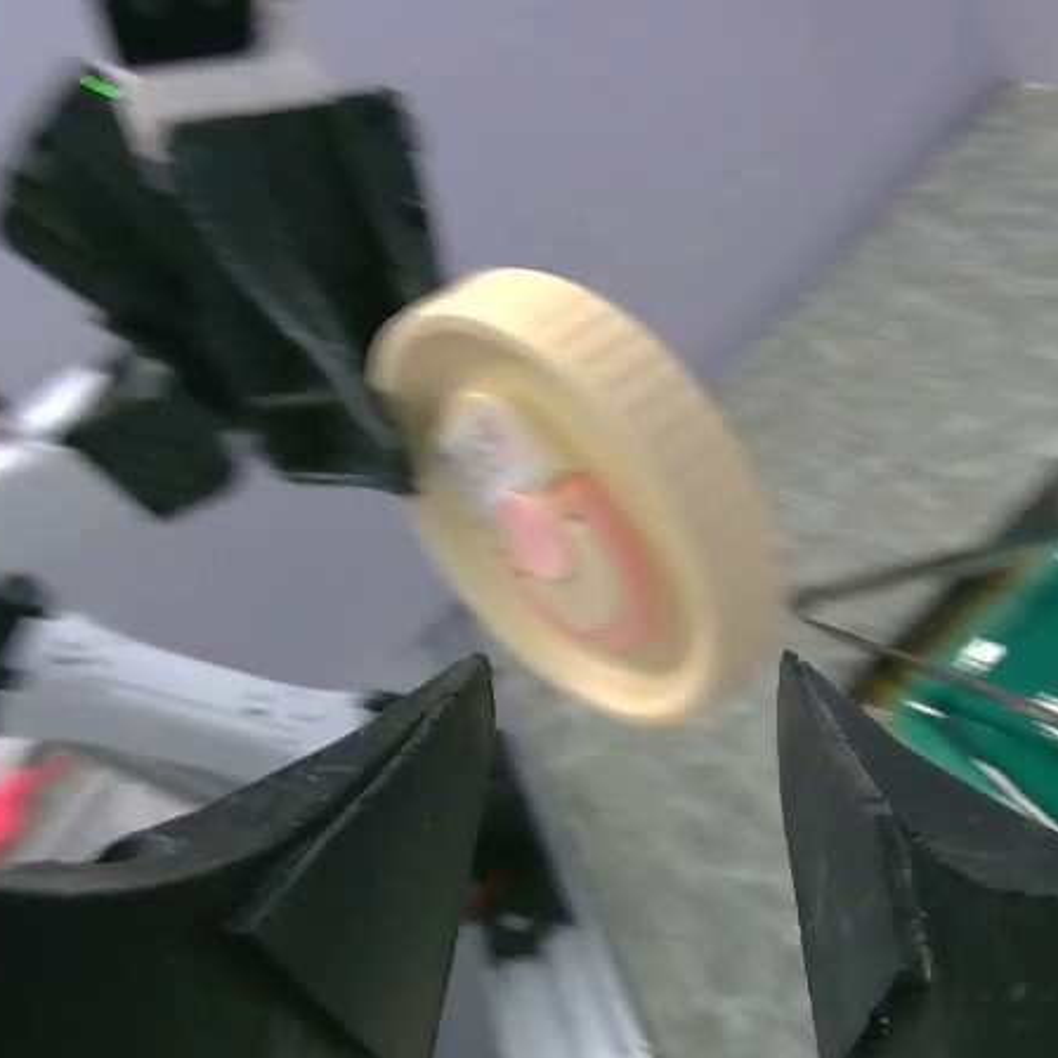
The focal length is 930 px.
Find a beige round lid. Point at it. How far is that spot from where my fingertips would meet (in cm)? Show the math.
Where the fingertips would meet: pixel (631, 677), depth ~ 14.9 cm
Beige round lid: pixel (591, 508), depth ~ 20.7 cm
Ahead = object depth - fingertip depth = 20.7 - 14.9 = 5.8 cm
Right of the fingertips ~ -1.1 cm
Down from the fingertips ~ -3.0 cm
Total distance = sqrt(ahead**2 + right**2 + down**2) = sqrt(5.8**2 + (-1.1)**2 + (-3.0)**2) = 6.6 cm
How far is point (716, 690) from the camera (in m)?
0.22
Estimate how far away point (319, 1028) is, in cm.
7.5
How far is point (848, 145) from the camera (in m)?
0.85
